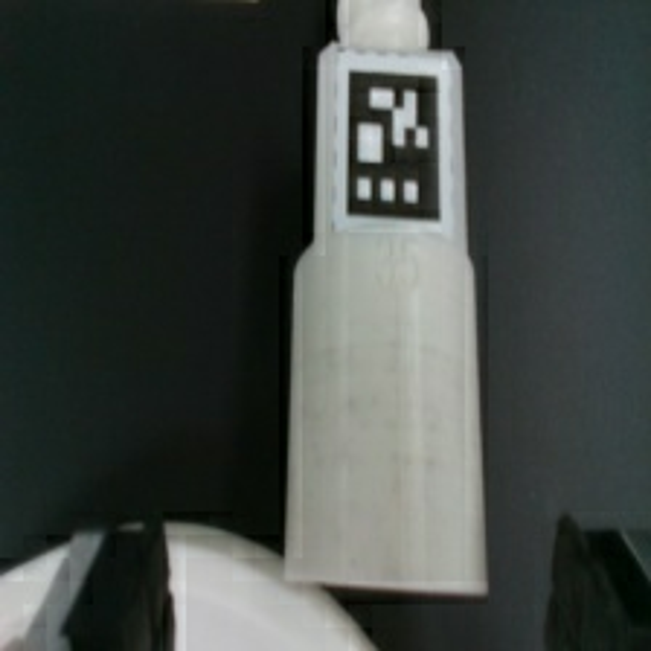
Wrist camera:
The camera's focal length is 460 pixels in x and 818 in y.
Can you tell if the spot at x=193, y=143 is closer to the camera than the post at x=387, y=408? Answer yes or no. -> No.
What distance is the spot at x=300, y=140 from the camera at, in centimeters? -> Approx. 13.2 centimeters.
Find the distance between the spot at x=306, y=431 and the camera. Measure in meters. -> Approx. 0.089 meters.
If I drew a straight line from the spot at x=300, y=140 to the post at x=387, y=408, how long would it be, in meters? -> Approx. 0.065 meters.
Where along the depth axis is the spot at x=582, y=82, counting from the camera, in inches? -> Approx. 5.4 inches.
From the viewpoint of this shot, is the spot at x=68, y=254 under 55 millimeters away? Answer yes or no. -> No.
